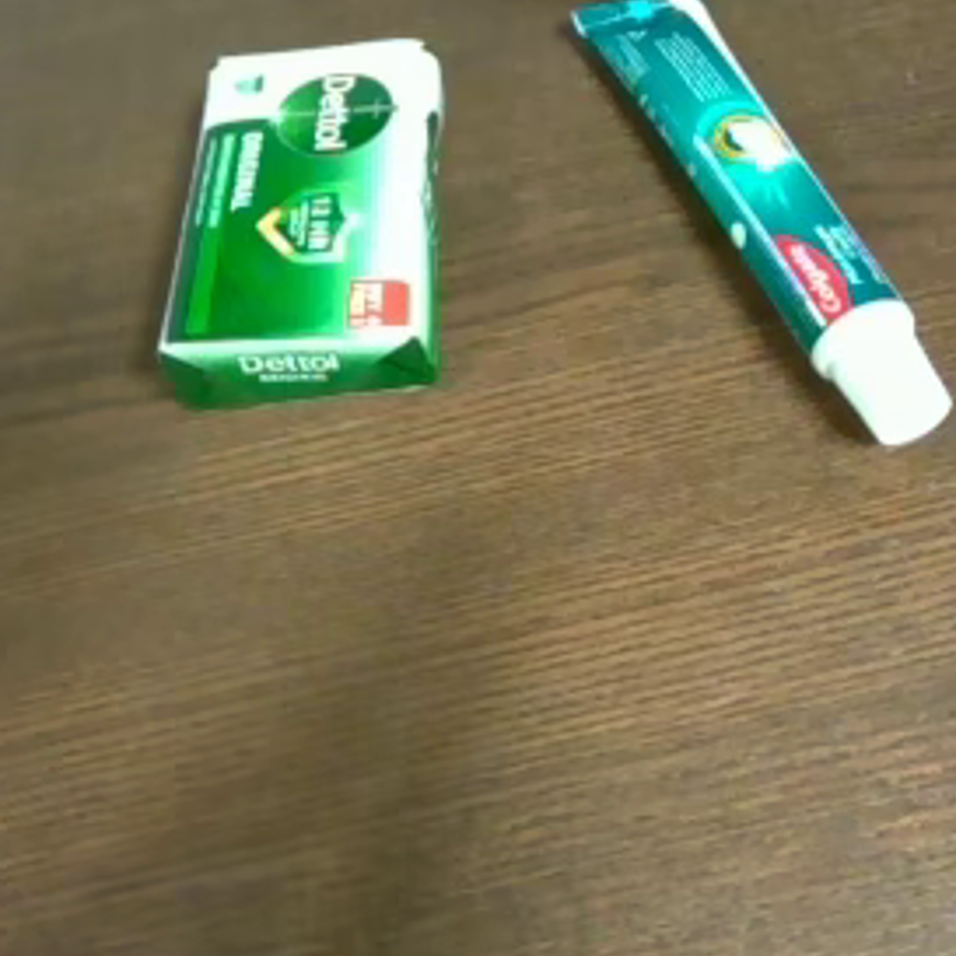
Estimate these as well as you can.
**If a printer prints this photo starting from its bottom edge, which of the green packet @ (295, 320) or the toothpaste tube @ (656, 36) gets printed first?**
The green packet.

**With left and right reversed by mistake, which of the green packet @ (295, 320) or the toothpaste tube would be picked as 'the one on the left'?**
The toothpaste tube.

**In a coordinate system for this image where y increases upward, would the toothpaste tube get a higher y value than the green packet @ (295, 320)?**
Yes.

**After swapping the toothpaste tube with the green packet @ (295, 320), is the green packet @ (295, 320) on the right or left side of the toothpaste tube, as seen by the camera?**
Right.

